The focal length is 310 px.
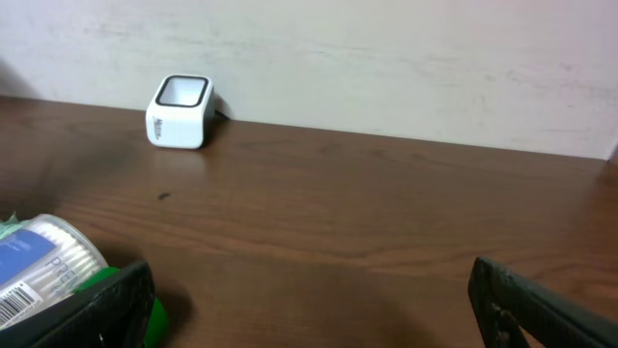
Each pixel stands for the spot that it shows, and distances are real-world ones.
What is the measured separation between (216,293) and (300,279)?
7.8 cm

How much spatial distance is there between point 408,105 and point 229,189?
1.205ft

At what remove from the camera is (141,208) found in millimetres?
372

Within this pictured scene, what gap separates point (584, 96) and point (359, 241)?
519 millimetres

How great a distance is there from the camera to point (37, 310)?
0.654 ft

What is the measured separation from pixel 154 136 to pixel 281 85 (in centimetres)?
23.8

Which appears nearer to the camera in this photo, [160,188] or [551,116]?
[160,188]

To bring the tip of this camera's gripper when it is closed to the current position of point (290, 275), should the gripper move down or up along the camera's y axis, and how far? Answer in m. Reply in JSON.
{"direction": "down", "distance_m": 0.065}

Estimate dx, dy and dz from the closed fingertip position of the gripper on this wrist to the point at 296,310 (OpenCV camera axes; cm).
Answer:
(-0.8, 8.5, 17.7)

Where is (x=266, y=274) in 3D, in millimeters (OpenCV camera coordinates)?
(-39, 98, 304)

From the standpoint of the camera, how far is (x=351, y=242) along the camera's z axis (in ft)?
1.16

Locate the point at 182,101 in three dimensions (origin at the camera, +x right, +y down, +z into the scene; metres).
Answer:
(-0.202, -0.115, 0.509)

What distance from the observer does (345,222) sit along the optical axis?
0.38 metres

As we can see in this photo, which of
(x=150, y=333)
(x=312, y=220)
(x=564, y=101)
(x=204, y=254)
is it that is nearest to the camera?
(x=150, y=333)

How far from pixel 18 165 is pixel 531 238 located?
0.68 metres

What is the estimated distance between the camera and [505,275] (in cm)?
8.0

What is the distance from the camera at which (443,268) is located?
0.33 meters

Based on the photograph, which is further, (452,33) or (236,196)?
(452,33)

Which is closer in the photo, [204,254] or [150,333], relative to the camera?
[150,333]

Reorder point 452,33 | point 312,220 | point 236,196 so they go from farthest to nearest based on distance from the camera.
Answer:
1. point 452,33
2. point 236,196
3. point 312,220

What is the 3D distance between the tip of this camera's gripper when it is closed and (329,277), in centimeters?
22.4

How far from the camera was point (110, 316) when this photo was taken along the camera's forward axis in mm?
75

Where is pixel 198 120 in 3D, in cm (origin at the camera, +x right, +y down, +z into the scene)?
(-16.5, -8.0, 48.0)

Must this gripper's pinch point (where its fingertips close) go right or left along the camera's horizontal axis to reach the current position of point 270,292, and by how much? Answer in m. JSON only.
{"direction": "left", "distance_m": 0.032}

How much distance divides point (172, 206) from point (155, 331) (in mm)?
179

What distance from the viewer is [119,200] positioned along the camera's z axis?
379 millimetres

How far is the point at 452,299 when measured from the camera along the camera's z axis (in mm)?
295
